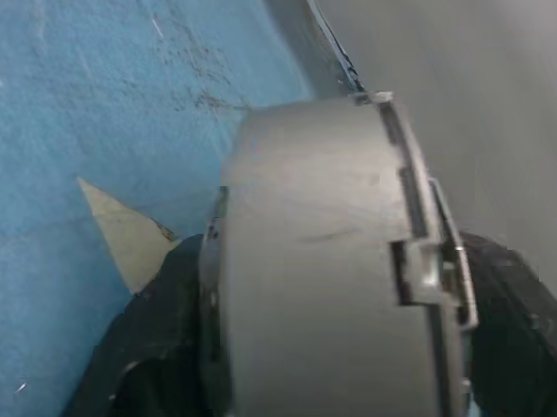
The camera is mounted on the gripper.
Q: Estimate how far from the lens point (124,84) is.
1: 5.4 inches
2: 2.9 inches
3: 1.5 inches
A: 1
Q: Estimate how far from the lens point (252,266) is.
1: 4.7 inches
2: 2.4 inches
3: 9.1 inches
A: 2
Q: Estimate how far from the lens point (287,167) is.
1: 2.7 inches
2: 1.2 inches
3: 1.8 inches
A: 1
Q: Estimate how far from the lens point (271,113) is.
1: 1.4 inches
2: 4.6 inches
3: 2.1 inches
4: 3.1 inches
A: 4
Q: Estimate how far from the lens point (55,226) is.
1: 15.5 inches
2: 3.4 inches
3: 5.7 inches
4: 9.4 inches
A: 2
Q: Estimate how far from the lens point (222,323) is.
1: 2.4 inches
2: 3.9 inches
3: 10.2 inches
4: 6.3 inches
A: 1
